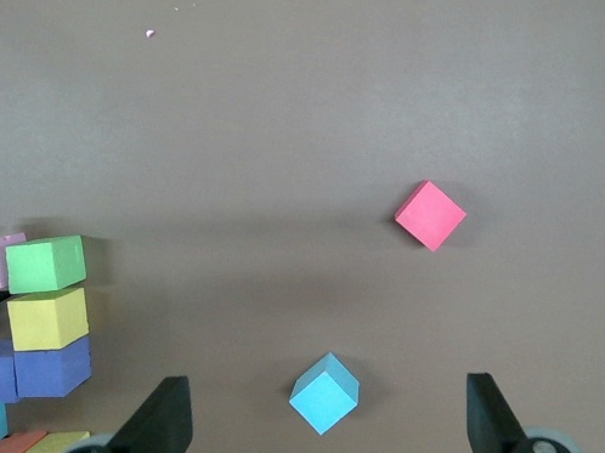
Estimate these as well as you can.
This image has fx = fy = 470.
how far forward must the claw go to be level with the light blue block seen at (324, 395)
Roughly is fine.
38 centimetres.
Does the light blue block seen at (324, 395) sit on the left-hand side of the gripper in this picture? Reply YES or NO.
YES.
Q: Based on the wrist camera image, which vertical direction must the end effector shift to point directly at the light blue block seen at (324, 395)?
Down.
